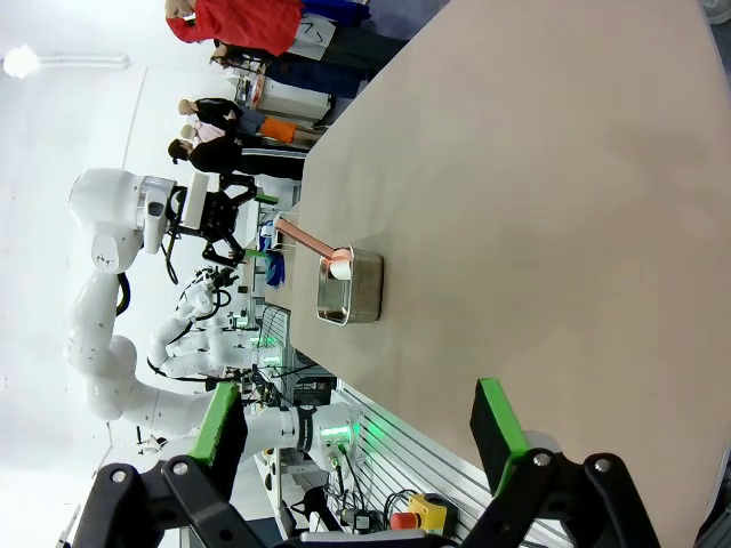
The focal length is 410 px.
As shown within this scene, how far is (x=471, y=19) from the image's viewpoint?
1.493 feet

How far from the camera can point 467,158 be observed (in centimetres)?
45.8

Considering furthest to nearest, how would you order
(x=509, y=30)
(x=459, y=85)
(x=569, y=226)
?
1. (x=459, y=85)
2. (x=509, y=30)
3. (x=569, y=226)

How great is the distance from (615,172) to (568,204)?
2.14 inches

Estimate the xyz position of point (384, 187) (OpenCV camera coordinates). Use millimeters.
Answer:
(28, -153, 675)

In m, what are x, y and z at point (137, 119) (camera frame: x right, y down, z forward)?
(-3.202, -2.250, 4.878)

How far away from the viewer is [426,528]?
61.2 centimetres

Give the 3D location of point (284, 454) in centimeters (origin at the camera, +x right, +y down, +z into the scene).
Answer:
(-48.1, 102.1, 225.6)

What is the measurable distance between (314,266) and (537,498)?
0.962 metres

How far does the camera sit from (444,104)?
509 millimetres

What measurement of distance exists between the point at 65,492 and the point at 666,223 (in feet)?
21.167

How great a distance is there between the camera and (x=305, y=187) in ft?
3.963

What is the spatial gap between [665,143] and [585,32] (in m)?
0.139

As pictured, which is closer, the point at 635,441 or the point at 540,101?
the point at 635,441

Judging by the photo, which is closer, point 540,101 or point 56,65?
point 540,101

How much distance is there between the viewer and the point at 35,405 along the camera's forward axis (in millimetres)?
4236

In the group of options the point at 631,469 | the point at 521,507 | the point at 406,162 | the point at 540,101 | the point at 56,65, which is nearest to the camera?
the point at 521,507

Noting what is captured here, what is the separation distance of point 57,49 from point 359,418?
246.52 inches

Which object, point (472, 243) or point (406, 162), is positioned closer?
point (472, 243)

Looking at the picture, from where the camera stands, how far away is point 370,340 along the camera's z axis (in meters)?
0.673

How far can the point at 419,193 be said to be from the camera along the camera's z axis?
0.558 m

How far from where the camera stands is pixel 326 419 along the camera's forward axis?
3.506ft

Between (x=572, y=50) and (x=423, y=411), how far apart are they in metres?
0.438
